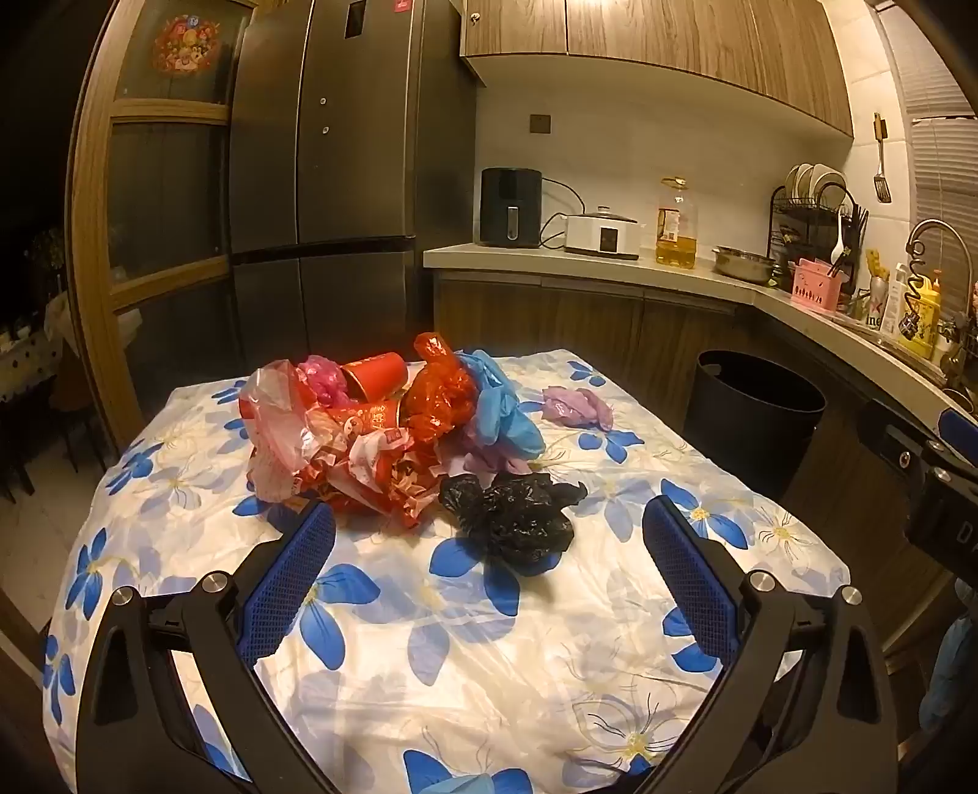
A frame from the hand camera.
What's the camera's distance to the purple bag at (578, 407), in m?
0.45

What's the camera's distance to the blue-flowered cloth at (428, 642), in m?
0.20

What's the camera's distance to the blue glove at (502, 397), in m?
0.35

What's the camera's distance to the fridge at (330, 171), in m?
0.86

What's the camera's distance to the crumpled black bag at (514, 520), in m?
0.24

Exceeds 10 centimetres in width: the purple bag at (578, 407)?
no

